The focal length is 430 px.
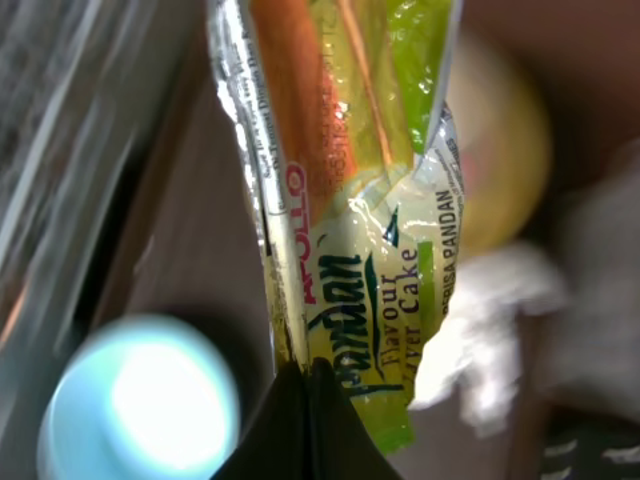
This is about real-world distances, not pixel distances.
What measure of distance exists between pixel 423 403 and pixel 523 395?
2.43 inches

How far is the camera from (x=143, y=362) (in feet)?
0.965

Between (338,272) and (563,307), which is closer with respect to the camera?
(338,272)

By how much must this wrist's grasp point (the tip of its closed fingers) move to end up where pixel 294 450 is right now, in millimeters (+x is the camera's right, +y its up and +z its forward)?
(2, 5, -35)

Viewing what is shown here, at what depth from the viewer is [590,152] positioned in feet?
0.998

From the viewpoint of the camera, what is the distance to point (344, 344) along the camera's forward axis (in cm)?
10.6

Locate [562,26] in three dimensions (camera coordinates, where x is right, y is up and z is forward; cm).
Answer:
(17.9, 15.9, 32.7)

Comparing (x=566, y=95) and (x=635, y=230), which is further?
(x=566, y=95)

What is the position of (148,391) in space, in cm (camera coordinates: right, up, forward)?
(-11.9, -10.5, 29.2)

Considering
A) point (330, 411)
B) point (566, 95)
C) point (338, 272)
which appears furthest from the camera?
point (566, 95)

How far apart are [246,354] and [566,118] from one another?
0.278 metres

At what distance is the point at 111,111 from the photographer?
28.4 centimetres

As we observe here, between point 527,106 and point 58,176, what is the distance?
314mm

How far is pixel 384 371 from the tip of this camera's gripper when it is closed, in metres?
0.027

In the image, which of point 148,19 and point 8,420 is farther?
point 148,19

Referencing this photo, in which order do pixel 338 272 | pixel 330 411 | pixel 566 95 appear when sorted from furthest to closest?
pixel 566 95, pixel 338 272, pixel 330 411

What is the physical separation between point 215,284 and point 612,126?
29.9 cm

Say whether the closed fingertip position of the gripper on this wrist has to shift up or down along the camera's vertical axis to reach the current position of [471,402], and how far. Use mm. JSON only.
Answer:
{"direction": "down", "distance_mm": 67}

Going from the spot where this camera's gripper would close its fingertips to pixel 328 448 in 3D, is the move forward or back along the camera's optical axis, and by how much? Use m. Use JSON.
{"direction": "back", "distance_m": 0.036}

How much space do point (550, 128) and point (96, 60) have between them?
307 mm

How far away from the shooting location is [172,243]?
1.039ft

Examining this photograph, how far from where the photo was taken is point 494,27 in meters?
0.331

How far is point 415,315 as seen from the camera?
11.1 centimetres

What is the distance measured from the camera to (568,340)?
0.274 metres

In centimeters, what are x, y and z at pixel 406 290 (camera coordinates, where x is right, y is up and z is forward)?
(2.1, -1.2, 10.9)

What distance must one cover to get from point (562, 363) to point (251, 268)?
0.684 ft

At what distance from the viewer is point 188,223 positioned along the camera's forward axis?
1.046ft
